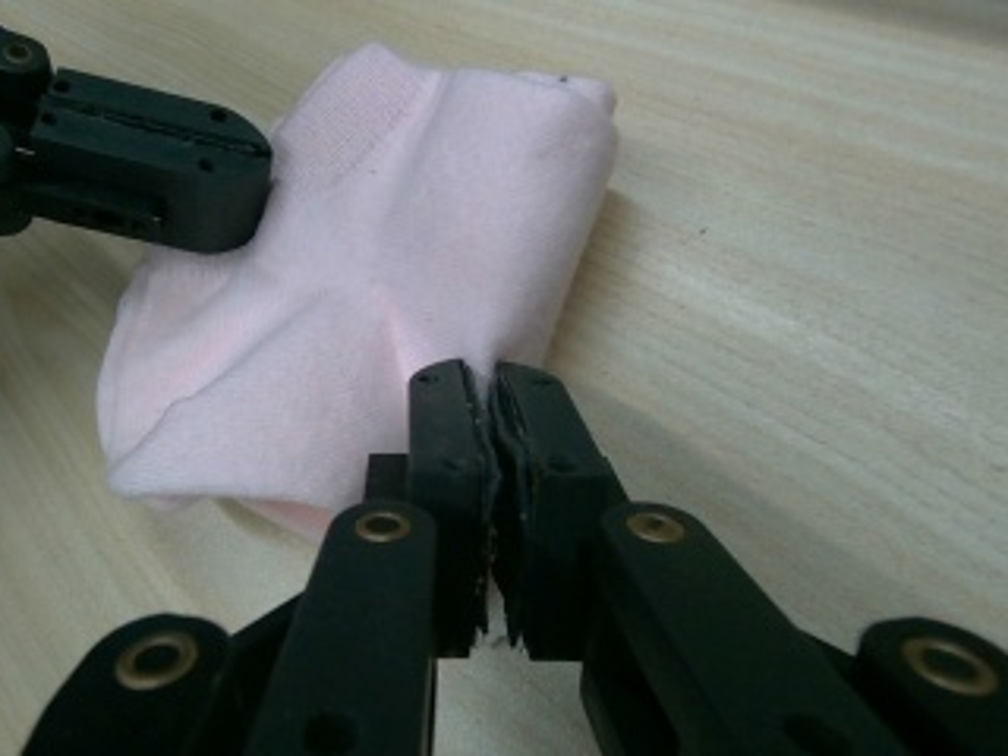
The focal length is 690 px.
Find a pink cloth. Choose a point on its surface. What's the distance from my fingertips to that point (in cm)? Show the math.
Where the fingertips would meet: pixel (475, 417), depth ≈ 11.2 cm
Pink cloth: pixel (401, 272), depth ≈ 10.1 cm
Forward = object depth − fingertip depth = 10.1 − 11.2 = -1.1 cm
Right of the fingertips ≈ -1.2 cm
Down from the fingertips ≈ -2.2 cm
Distance = √(forward² + right² + down²) = √((-1.1)² + (-1.2)² + (-2.2)²) = 2.7 cm
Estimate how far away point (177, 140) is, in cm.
12.3
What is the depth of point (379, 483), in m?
0.082
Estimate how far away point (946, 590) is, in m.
0.090
